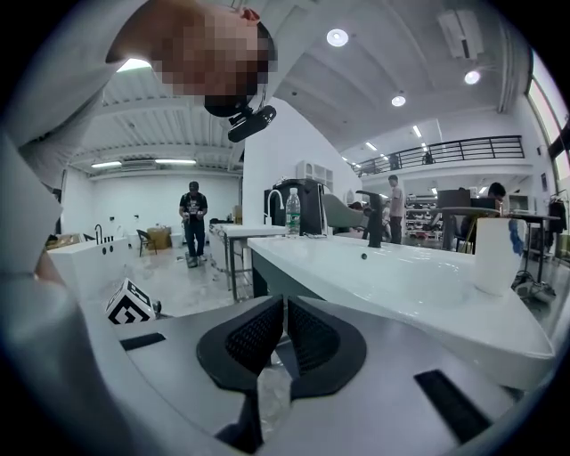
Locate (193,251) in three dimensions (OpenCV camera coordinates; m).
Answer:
(-1.787, 0.440, 2.270)

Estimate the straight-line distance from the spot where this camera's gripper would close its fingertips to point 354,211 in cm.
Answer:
92.9

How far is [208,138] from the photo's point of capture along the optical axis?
255.2 centimetres

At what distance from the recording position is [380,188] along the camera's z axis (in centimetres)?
498.3

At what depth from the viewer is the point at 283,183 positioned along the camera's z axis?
147.1cm

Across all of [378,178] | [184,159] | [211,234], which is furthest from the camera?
[378,178]

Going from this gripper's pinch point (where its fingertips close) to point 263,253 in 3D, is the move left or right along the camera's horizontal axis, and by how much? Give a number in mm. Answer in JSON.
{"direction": "left", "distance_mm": 63}

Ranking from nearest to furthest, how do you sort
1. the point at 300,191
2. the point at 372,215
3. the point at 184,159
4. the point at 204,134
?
the point at 372,215 < the point at 300,191 < the point at 204,134 < the point at 184,159

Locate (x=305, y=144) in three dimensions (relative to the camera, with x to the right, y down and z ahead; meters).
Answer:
(0.454, -1.960, 2.811)

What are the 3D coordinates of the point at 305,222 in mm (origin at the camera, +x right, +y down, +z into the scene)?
(200, -70, 1427)

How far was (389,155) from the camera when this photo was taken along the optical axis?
4.490 metres

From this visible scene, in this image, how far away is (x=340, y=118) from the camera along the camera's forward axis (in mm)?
4745

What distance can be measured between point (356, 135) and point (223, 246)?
721.4cm

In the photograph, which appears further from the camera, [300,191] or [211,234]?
[211,234]

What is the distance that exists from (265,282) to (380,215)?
1.652 ft

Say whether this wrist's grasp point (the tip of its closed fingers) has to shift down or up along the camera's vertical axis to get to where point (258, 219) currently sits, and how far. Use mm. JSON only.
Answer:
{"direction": "up", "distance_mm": 169}

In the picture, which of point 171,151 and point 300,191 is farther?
point 171,151

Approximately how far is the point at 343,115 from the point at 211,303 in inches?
289.05

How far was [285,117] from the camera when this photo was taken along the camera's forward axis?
248.0 centimetres

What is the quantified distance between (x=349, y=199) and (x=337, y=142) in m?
4.451

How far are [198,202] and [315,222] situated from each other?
223.3 centimetres

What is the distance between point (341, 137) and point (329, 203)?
274.57 inches

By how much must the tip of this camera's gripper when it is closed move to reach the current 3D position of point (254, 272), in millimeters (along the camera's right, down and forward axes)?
(-123, 122, 414)

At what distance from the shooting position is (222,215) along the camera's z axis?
429.6 cm

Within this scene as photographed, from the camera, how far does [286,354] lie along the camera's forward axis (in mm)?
588

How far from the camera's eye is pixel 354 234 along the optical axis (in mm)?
936

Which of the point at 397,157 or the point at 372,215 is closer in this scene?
the point at 372,215
